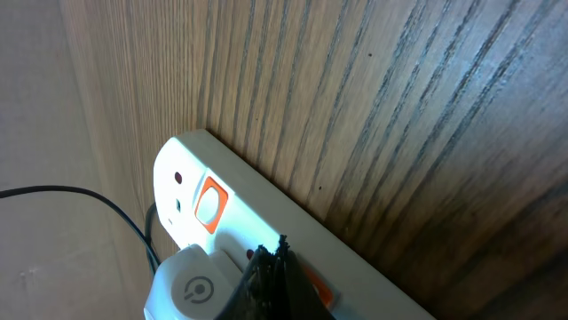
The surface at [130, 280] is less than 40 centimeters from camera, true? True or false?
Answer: false
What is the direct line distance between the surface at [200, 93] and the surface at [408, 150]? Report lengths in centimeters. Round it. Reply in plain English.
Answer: In the real scene, the surface at [200, 93] and the surface at [408, 150] are separated by 11 centimeters, point to point.
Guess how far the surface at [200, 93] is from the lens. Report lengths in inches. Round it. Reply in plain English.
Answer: The camera is separated from the surface at [200, 93] by 6 inches.
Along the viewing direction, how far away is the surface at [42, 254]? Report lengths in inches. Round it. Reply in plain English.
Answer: From the lens, the surface at [42, 254] is about 17 inches away.
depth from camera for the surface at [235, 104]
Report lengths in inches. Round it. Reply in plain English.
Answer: From the lens, the surface at [235, 104] is about 5 inches away.
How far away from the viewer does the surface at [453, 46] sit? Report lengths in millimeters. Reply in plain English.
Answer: The distance from the camera to the surface at [453, 46] is 65 millimeters.
